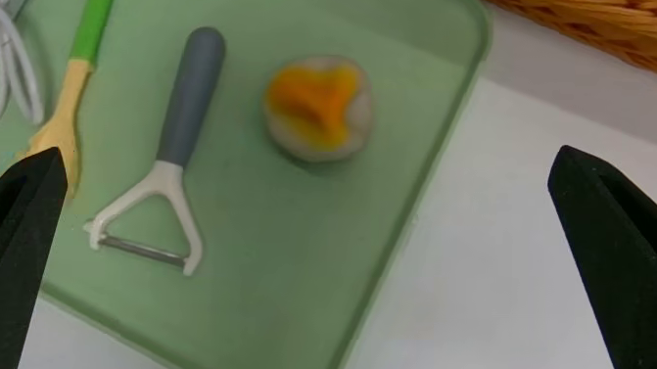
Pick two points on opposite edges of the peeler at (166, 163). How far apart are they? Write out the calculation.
Actual size ~ 13.7 cm
Edge pixels: (140, 255), (206, 27)
Apparent size = sqrt((206 - 140)**2 + (255 - 27)**2) = 237 px
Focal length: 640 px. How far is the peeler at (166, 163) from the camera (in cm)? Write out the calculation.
Depth = focal length * actual size / apparent size = 640 * 13.7 / 237 = 37.0 cm
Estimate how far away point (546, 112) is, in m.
0.36
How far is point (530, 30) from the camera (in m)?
0.37
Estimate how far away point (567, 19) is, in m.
0.35
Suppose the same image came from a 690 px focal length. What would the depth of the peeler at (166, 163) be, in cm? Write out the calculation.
Depth = focal length * actual size / apparent size = 690 * 13.7 / 237 = 39.9 cm
